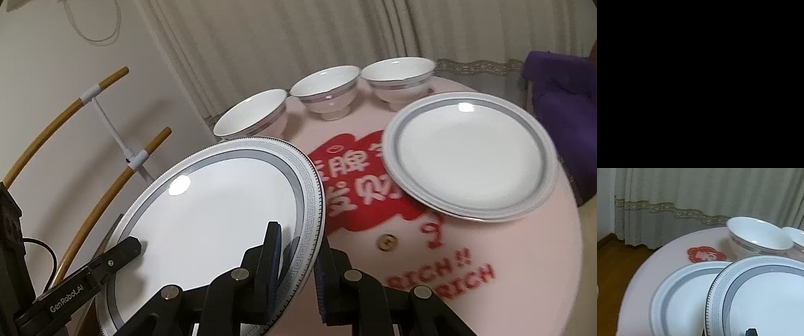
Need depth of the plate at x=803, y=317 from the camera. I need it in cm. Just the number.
15.1
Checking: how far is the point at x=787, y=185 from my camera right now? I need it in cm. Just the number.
105.8
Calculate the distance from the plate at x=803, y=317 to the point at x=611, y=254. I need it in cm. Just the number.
162.7
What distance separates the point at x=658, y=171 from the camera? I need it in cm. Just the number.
129.2
